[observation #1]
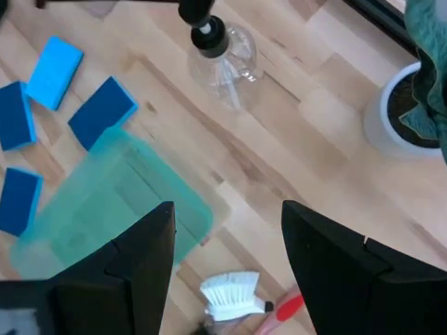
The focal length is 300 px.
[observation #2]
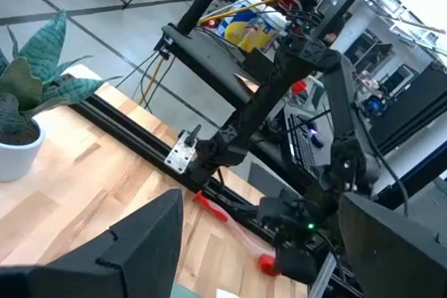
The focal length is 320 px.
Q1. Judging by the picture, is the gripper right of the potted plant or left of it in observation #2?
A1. right

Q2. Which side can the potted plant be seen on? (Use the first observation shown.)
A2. right

